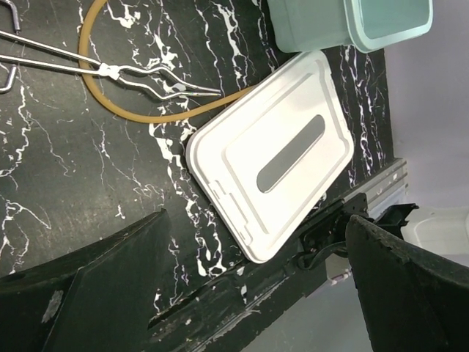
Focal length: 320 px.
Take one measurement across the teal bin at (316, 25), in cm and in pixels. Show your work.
True size ≈ 22.5 cm
Opposite edges: (274, 26), (430, 26)
Size in pixels = 430 - 274 = 156 px
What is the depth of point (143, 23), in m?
0.33
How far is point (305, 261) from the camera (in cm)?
53.4
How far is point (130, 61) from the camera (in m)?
0.32
